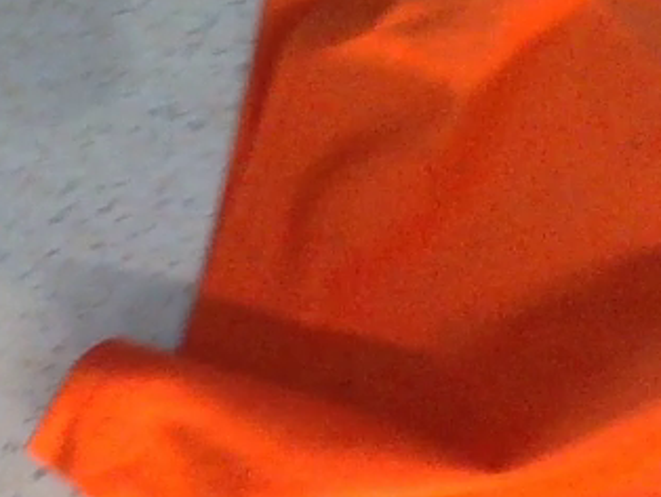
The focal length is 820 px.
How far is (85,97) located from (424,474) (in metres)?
0.162

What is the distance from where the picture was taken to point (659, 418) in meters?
0.261

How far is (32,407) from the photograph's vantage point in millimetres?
250

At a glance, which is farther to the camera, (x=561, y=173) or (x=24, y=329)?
(x=561, y=173)

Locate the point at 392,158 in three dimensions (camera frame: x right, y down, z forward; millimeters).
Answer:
(20, -29, 277)

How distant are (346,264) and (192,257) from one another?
0.166ft

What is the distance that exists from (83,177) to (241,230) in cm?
5.5

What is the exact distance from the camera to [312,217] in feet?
0.898

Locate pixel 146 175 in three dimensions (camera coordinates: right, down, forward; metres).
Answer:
(-0.062, -0.024, 0.270)

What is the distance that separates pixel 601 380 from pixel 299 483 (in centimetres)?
10.7

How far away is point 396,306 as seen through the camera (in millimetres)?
275

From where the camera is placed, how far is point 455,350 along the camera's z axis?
0.275m

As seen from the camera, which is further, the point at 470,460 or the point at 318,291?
the point at 318,291

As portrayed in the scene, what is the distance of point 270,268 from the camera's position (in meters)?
0.270

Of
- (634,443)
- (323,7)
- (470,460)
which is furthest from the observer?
(323,7)

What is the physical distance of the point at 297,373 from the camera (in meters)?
0.265

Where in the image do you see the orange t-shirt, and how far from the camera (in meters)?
[259, 495], 0.229 meters

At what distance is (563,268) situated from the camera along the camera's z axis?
283mm
